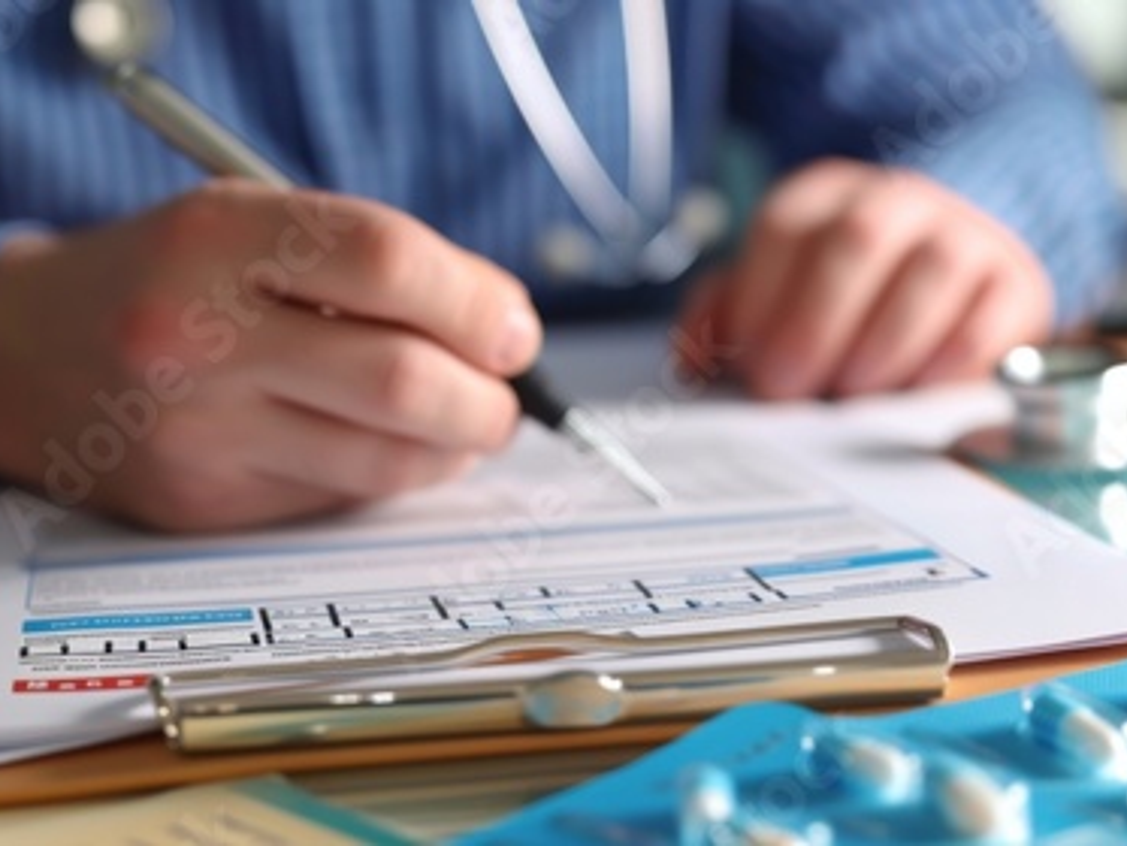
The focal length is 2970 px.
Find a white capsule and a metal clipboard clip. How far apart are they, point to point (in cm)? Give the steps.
White capsule: pixel (1083, 735), depth: about 41.6 cm
Metal clipboard clip: pixel (551, 684), depth: about 43.8 cm
Difference across the image: about 7.5 cm
Depth difference = 43.8 - 41.6 = 2.2 cm
Distance = sqrt(difference across the image^2 + depth difference^2) = sqrt(7.5^2 + 2.2^2) = 7.8 cm
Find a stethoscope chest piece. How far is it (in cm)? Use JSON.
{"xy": [1083, 415], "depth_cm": 60.2}
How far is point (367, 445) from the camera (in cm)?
55.3
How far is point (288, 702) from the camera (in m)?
0.436
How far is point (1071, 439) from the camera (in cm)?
60.1
